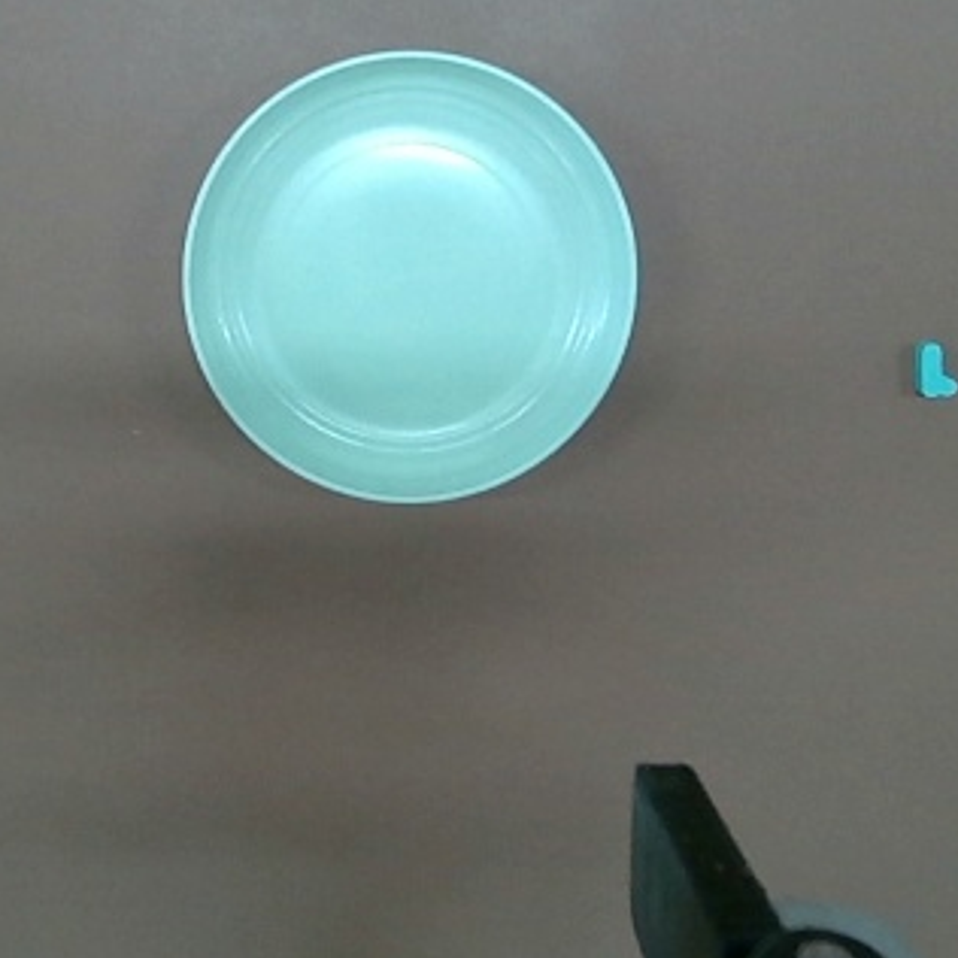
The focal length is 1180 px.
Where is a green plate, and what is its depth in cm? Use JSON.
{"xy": [410, 274], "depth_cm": 53.1}
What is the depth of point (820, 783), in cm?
57.3
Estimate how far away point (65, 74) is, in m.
0.52
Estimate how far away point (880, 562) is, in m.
0.56
